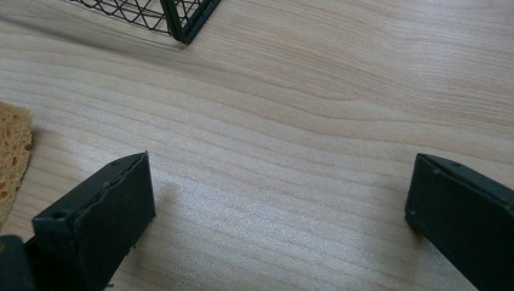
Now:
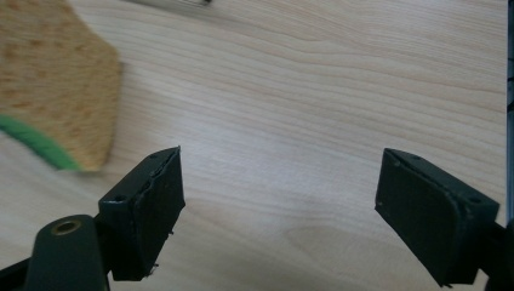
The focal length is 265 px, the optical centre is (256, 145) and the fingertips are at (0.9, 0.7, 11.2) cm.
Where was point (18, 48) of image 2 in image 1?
out of view
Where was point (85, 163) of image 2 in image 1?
out of view
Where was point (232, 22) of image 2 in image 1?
[218, 71]
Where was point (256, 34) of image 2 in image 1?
[252, 89]
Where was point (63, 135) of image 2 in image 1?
out of view
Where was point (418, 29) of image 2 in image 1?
[502, 84]
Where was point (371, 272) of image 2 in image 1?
out of view
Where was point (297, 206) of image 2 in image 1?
out of view
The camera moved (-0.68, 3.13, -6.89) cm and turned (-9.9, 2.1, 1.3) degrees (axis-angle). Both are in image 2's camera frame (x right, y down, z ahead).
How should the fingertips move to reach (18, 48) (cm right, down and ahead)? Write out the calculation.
Match in image 1: out of view, so can't triangulate
Estimated depth ≈ 9.9 cm
Right of the camera = (x - centre x) × depth / focal length = (18 - 256) × 9.9 / 265 = -8.9 cm
Down from the camera = (y - centre y) × depth / focal length = (48 - 145) × 9.9 / 265 = -3.6 cm
Offset = (right, down, depth) - fingertips = (-8.9, -3.6, 9.9) - (0.9, 0.7, 11.2) = (-9.8, -4.3, -1.3) cm
Between the fingers? no
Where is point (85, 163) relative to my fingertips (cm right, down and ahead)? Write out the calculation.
Match in image 1: out of view, so can't triangulate
Estimated depth ≈ 13.8 cm
Right of the camera = (x - centre x) × depth / focal length = (85 - 256) × 13.8 / 265 = -8.9 cm
Down from the camera = (y - centre y) × depth / focal length = (163 - 145) × 13.8 / 265 = 0.9 cm
Offset = (right, down, depth) - fingertips = (-8.9, 0.9, 13.8) - (0.9, 0.7, 11.2) = (-9.8, 0.2, 2.6) cm
Between the fingers? no
